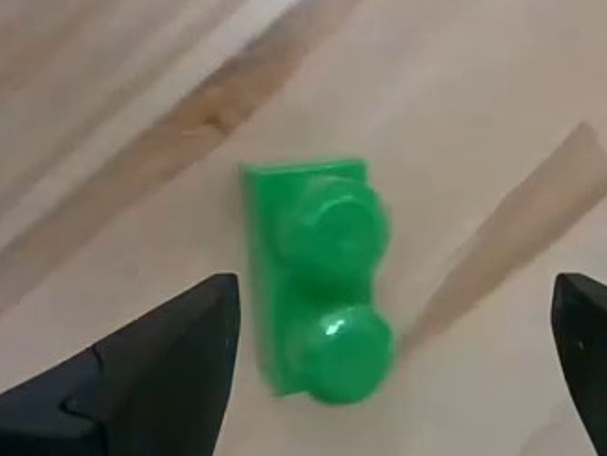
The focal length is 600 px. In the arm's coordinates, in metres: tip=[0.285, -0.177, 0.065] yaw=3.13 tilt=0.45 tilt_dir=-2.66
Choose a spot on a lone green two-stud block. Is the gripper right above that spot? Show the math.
Lone green two-stud block: at (317, 282)
Spot straight below the gripper: (319, 253)
Error right in the picture ~ 0.001 m
Error up in the picture ~ -0.008 m
Picture right, in the arm's axes = (cos(yaw), sin(yaw)) = (cos(3.13), sin(3.13)) = (-1.000, 0.012)
Picture up, in the arm's axes = (-sin(yaw), cos(yaw)) = (-0.012, -1.000)
Move = error right * picture right + error up * picture up = 0.001 * (-1.000, 0.012) + (-0.008) * (-0.012, -1.000) = (-0.001, 0.008) m
New position = tip + move = (0.285, -0.177) + (-0.001, 0.008) = (0.284, -0.169) m
Distance to move = sqrt((-0.001)**2 + 0.008**2) = 0.008 m
Lined up (within 0.02 m)? 0.008 < 0.02, so yes
